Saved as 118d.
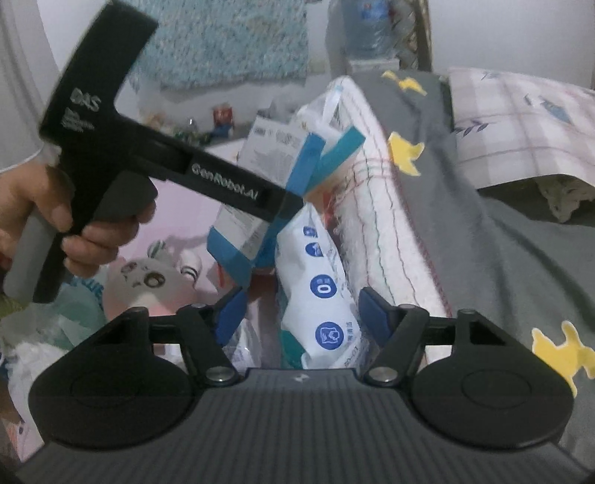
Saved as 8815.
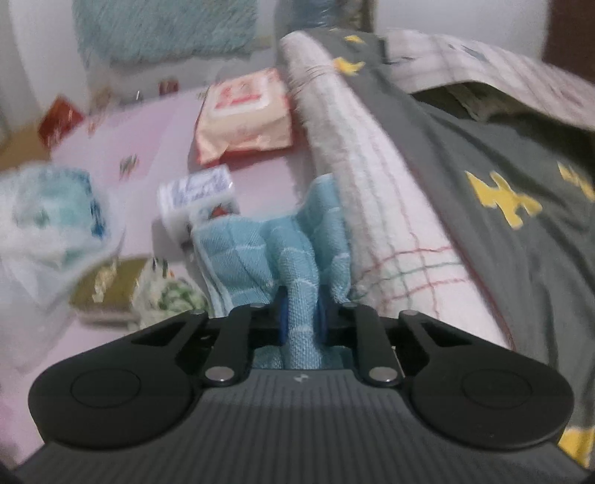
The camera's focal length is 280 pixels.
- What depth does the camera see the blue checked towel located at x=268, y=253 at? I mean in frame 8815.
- Roughly 7 inches.
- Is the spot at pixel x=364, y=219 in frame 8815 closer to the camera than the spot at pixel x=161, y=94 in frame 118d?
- Yes.
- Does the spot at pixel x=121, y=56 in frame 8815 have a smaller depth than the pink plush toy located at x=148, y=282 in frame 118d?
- No.
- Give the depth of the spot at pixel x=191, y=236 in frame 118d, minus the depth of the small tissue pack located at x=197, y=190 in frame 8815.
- 5 inches.
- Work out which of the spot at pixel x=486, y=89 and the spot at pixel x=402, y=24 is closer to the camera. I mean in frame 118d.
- The spot at pixel x=486, y=89.
